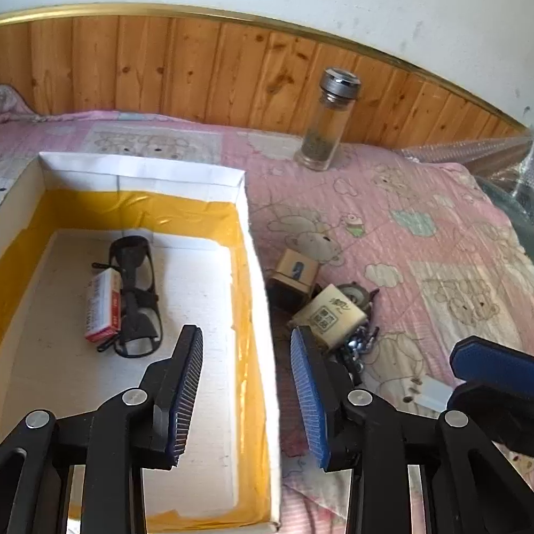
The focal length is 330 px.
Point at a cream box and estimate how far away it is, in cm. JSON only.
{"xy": [330, 315], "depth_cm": 32.8}
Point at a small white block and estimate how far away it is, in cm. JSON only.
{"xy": [430, 394], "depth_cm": 29.8}
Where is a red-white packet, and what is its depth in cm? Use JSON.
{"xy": [101, 306], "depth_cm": 29.0}
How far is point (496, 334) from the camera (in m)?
0.399
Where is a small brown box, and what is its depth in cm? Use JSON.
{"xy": [295, 272], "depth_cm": 34.6}
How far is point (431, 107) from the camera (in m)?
0.642
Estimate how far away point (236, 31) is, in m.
0.498
